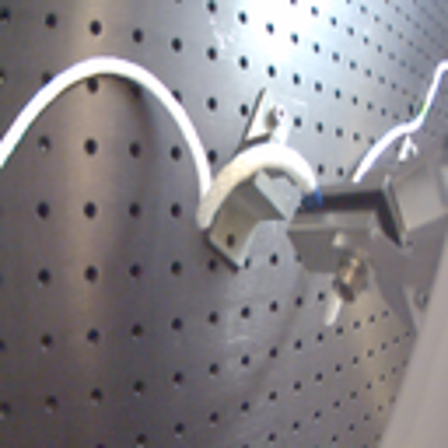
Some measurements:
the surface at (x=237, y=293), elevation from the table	0 mm.
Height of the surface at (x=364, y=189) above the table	112 mm.
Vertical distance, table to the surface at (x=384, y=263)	126 mm.
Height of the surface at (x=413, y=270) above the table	136 mm.
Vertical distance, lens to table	180 mm.
